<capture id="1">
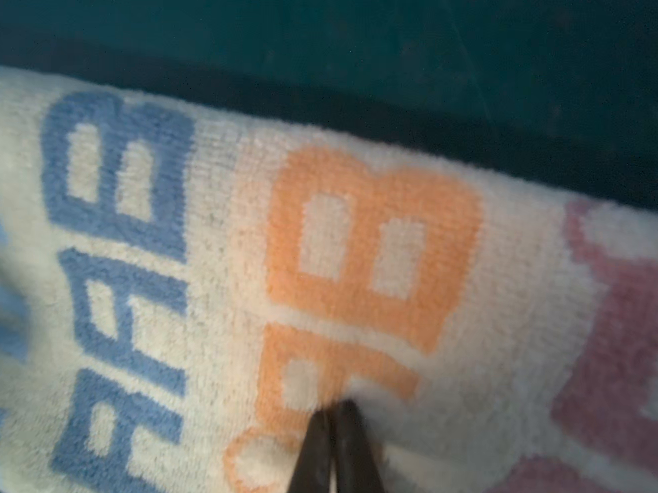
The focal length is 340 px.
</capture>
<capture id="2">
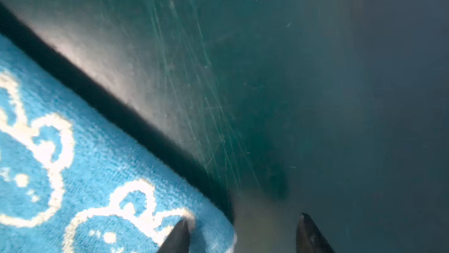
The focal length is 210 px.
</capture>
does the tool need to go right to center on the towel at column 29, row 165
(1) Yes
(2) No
2
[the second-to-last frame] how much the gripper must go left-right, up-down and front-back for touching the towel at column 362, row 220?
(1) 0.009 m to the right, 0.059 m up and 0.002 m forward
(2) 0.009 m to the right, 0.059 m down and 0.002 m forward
1
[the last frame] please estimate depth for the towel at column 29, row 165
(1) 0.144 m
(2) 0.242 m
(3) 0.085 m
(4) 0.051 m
3
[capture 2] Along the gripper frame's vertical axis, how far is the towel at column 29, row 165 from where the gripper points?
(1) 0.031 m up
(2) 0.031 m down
1
